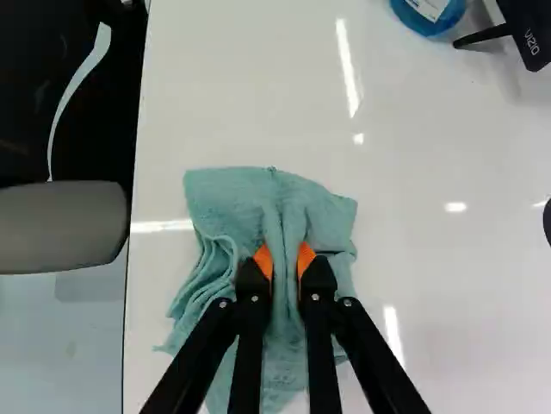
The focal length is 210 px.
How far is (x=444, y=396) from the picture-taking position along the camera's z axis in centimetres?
18.5

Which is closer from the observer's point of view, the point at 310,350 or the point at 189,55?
the point at 310,350

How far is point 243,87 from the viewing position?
0.256 meters

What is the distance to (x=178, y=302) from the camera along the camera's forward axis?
0.168 m

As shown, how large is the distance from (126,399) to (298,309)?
19.4cm

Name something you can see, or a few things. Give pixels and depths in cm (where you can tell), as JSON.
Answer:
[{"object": "glossy tabletop", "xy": [448, 259], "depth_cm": 21.3}, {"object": "towel", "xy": [237, 203]}]

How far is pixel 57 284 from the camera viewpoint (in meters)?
0.925

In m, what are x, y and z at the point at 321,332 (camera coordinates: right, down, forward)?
(0.020, 0.060, 0.105)

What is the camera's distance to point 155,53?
0.878ft

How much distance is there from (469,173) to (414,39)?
203 mm

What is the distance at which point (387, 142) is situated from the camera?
0.794ft

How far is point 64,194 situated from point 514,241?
19.37 inches

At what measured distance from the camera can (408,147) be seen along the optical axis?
9.50 inches

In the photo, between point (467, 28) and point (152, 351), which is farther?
point (467, 28)

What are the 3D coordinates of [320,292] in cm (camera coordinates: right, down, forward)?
(2.3, 4.7, 12.5)

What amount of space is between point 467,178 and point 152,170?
0.359 meters

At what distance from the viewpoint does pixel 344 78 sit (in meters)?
0.262
